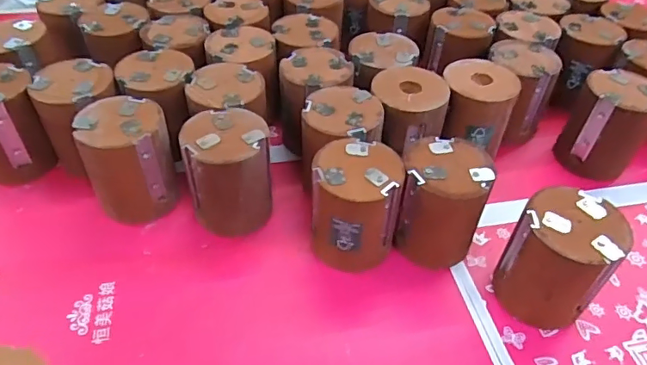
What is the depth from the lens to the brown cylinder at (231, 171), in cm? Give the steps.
Opposite edges: (226, 108), (226, 236)
True size across the view ≈ 12.5 cm
Size in pixels = 236 − 108 = 128 px
Focal length ≈ 500 px
Distance from the camera = focal length × true size / size in pixels = 500 × 12.5 / 128 = 48.8 cm
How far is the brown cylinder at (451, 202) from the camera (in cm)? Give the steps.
Opposite edges: (445, 139), (445, 268)
True size across the view ≈ 12.1 cm
Size in pixels = 268 − 139 = 129 px
Distance from the camera = focal length × true size / size in pixels = 500 × 12.1 / 129 = 46.9 cm
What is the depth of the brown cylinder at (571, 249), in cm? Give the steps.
Opposite edges: (603, 198), (516, 319)
True size across the view ≈ 12.6 cm
Size in pixels = √((603 − 516)² + (319 − 198)²) = 149 px
Distance from the camera = focal length × true size / size in pixels = 500 × 12.6 / 149 = 42.3 cm
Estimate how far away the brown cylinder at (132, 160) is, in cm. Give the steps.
Opposite edges: (108, 97), (149, 222)
True size across the view ≈ 13.0 cm
Size in pixels = √((149 − 108)² + (222 − 97)²) = 132 px
Distance from the camera = focal length × true size / size in pixels = 500 × 13.0 / 132 = 49.2 cm
